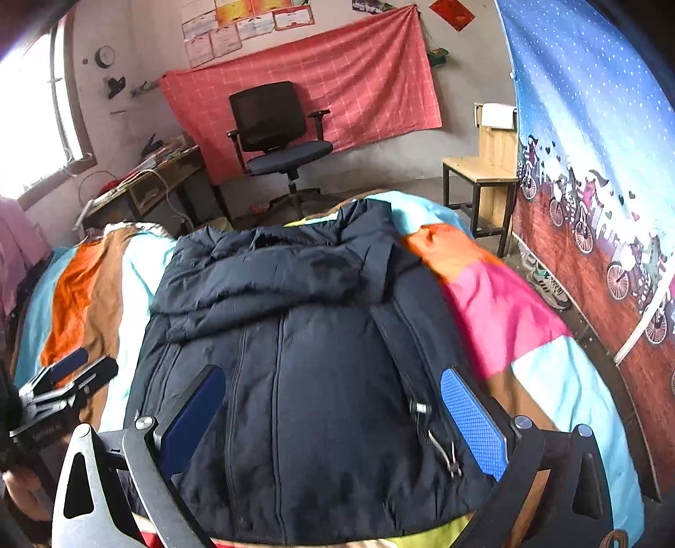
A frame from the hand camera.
Input: quick q: the spot at pixel (184, 159) under 0.9 metres from the cam?
1: No
2: Yes
Output: 1
Input: When you look at this photo, can you tell me which of the two, the spot at pixel (268, 144) or the spot at pixel (405, 493), is positioned farther away from the camera that took it?
1: the spot at pixel (405, 493)
2: the spot at pixel (268, 144)
Output: 2
Input: How do the spot at pixel (346, 477) and the spot at pixel (477, 331) compare, which is closer to the camera?
1: the spot at pixel (346, 477)
2: the spot at pixel (477, 331)
Output: 1
Input: Depth to the spot at pixel (437, 437), please.
1: 0.144 metres
2: 0.226 metres
3: 0.355 metres
Output: 2
Input: Need depth of the spot at pixel (244, 334) from the camera.
1: 0.208 metres
2: 0.352 metres
3: 0.596 metres
4: 1.009 metres
Output: 2
